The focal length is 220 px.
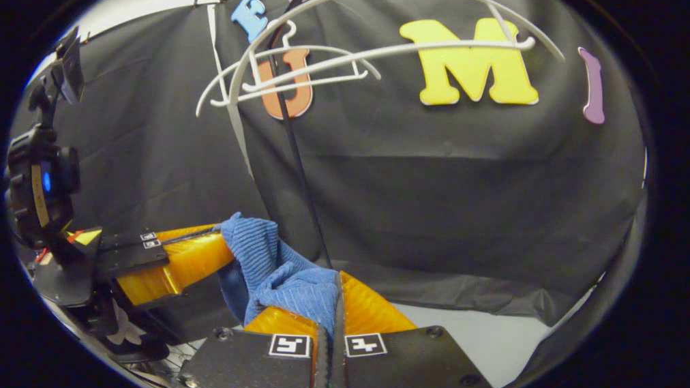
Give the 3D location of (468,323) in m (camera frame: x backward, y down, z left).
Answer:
(-0.796, 0.760, -0.656)

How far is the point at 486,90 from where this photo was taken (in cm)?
42.5

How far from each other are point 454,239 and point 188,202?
4.097 feet

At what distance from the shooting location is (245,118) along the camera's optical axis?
0.906 metres

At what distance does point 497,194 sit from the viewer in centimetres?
56.2

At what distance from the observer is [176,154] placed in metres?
0.806

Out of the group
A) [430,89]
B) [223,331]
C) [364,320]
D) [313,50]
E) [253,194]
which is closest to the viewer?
[223,331]

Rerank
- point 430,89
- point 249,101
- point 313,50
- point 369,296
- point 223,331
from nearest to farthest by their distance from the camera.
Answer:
point 223,331 < point 369,296 < point 430,89 < point 313,50 < point 249,101

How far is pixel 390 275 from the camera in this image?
3.295ft

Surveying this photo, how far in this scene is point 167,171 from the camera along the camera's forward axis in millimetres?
805

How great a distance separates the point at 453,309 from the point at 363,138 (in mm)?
1076

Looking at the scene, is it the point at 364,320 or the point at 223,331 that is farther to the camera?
the point at 364,320

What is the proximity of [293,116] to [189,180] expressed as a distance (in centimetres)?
65.5

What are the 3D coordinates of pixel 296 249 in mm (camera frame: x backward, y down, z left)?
(-1148, 350, 263)

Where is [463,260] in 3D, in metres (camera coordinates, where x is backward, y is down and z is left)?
(-0.791, 0.323, -0.511)

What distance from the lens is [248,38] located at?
2.183ft

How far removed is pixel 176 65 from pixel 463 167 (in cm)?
131.9

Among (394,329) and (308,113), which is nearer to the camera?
(394,329)

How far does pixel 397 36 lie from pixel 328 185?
659 mm

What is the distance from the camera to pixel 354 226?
89.4 cm

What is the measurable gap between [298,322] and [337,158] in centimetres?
71.7

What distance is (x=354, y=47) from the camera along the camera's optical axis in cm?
53.5

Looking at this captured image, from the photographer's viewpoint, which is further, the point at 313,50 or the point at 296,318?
the point at 313,50
